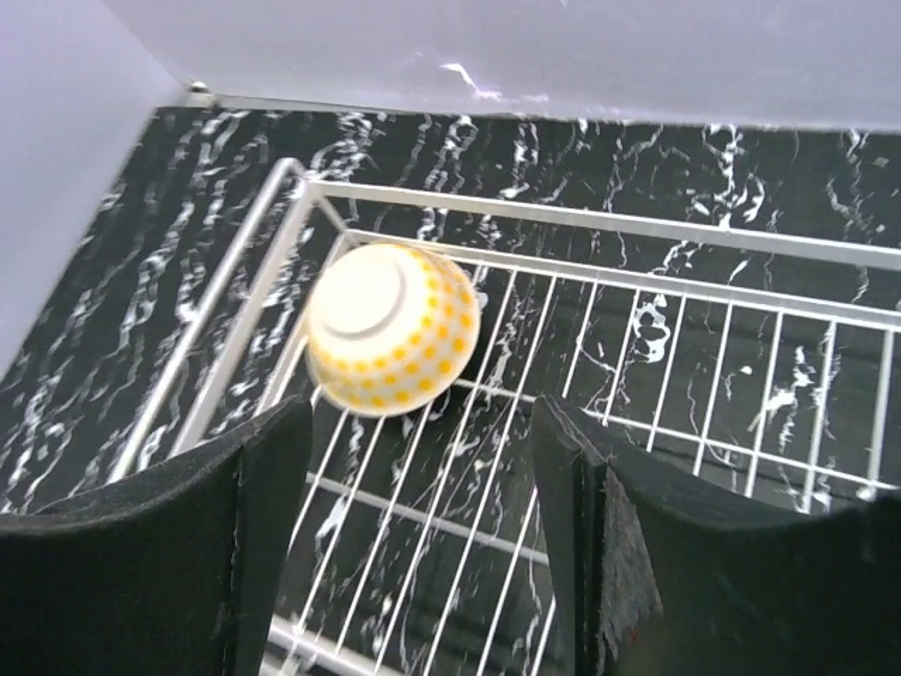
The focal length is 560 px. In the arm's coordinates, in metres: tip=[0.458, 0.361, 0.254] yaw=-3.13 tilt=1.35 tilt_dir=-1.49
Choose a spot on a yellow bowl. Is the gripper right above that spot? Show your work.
Yellow bowl: at (392, 309)
Going straight down, the gripper lands at: (538, 522)
Gap right in the picture ≈ -0.061 m
Gap up in the picture ≈ 0.107 m
Picture right, in the arm's axes = (cos(yaw), sin(yaw)) = (cos(-3.13), sin(-3.13)) = (-1.000, -0.012)
Picture up, in the arm's axes = (-sin(yaw), cos(yaw)) = (0.012, -1.000)
Move = gap right × picture right + gap up × picture up = -0.061 × (-1.000, -0.012) + 0.107 × (0.012, -1.000) = (0.062, -0.106) m
Goal = tip + move = (0.458, 0.361) + (0.062, -0.106) = (0.520, 0.255) m
Length of the move = √(0.062² + (-0.106)²) = 0.123 m
Lined up (within 0.02 m)? 0.123 ≥ 0.02, so no
